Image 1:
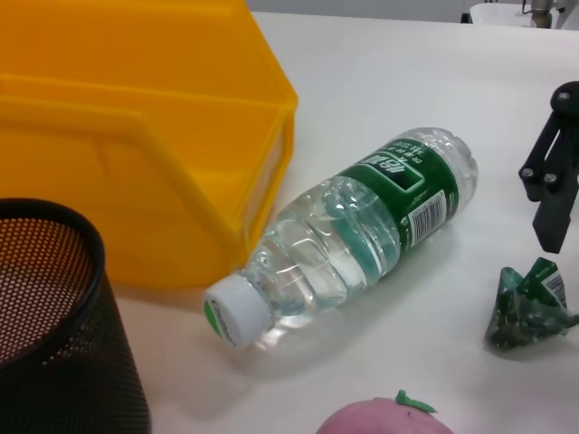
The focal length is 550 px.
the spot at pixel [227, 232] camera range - 25 cm
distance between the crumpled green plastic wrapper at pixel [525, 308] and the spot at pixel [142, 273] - 19 cm
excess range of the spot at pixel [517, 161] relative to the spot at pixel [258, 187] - 10 cm
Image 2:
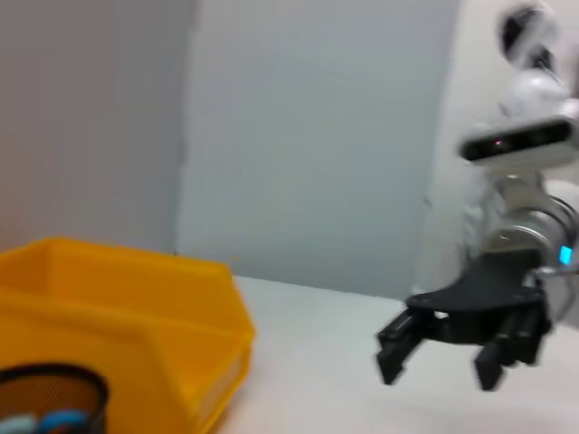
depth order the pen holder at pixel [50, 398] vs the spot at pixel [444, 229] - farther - The spot at pixel [444, 229]
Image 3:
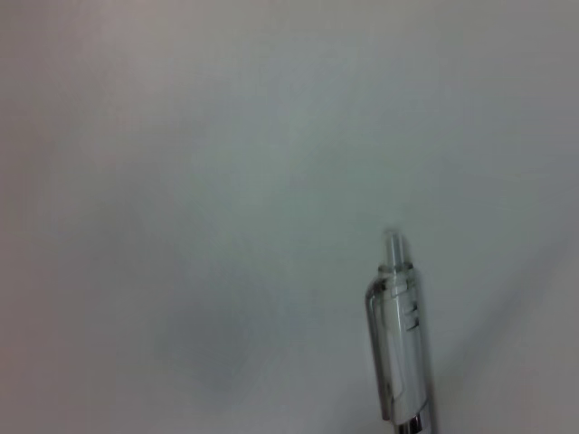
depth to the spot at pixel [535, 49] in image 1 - 55 cm
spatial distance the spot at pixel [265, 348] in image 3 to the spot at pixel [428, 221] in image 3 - 7 cm
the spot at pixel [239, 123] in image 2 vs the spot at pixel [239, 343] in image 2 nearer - The spot at pixel [239, 343] in image 2
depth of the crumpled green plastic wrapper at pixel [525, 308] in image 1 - 26 cm
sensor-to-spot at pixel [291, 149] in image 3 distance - 18 cm
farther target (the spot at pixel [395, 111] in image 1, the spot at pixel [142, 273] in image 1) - The spot at pixel [395, 111] in image 1
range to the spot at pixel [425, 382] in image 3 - 18 cm
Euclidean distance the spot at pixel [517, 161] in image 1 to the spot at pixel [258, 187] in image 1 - 21 cm
